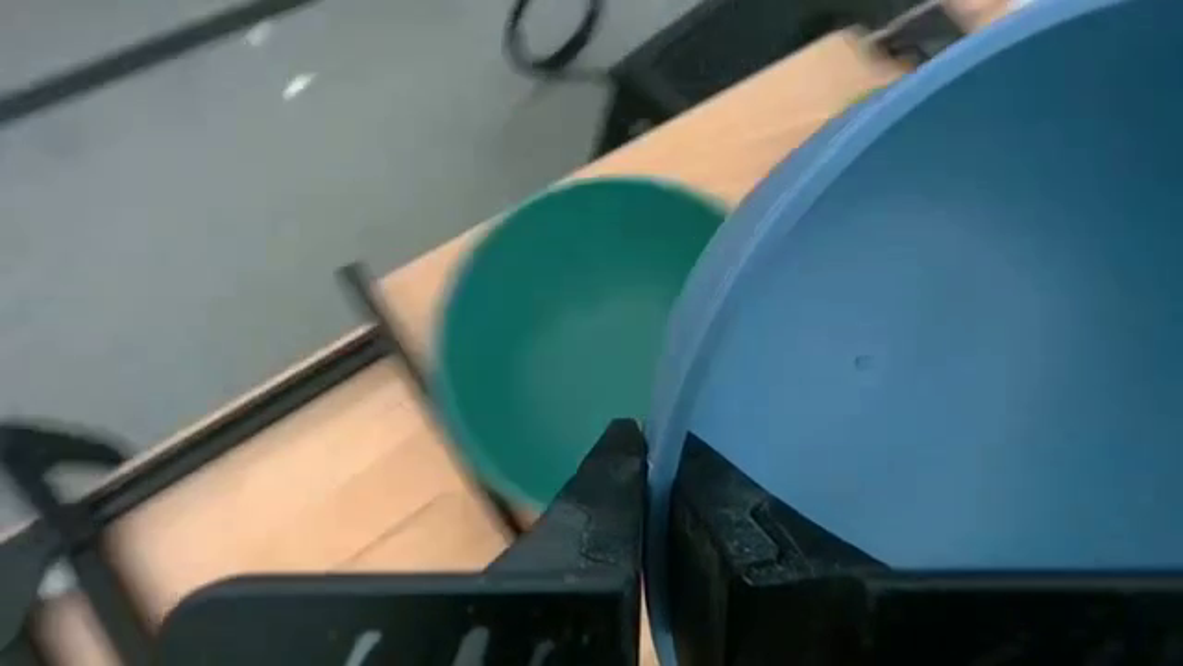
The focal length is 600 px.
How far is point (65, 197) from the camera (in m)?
1.26
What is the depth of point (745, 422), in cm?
12.2
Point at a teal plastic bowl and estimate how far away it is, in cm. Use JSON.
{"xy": [573, 274], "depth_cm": 28.1}
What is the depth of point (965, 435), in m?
0.14
